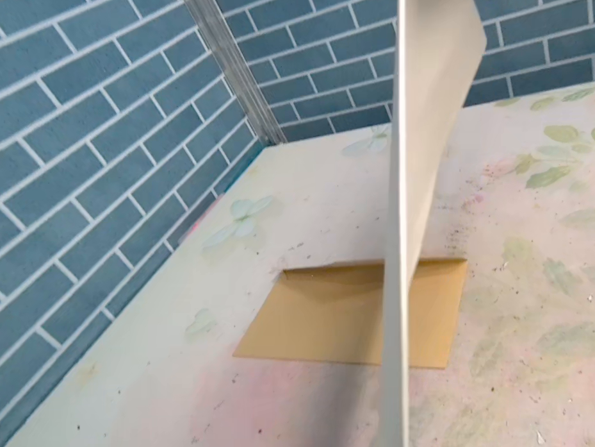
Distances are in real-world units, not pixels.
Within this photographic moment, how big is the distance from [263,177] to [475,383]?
529 mm

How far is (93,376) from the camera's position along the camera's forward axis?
1.791 feet

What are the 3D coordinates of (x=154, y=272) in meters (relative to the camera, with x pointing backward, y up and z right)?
(-0.712, -0.068, -0.200)

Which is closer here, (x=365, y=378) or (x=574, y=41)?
(x=365, y=378)

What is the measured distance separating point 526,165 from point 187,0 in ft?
2.02

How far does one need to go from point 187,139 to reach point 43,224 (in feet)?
0.80

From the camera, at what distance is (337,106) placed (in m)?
0.81

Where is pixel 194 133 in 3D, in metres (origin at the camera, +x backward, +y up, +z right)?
(-0.780, 0.139, -0.159)

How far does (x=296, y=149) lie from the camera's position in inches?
30.92

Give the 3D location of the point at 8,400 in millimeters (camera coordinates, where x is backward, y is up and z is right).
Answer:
(-567, -181, -305)

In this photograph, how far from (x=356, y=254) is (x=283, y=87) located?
459 millimetres

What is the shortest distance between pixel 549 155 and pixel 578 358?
0.26 meters

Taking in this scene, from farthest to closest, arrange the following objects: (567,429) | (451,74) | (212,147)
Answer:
(212,147) > (567,429) > (451,74)

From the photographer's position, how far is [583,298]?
29.4cm

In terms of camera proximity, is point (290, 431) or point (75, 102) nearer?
point (290, 431)

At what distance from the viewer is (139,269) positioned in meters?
0.69

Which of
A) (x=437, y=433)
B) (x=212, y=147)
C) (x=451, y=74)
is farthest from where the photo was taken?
(x=212, y=147)

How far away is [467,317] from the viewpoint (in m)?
0.34

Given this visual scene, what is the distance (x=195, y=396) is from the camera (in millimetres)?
440

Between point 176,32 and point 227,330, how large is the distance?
495 mm

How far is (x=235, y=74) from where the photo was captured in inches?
33.01

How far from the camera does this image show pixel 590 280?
0.30 m

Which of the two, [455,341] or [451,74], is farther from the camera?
[455,341]
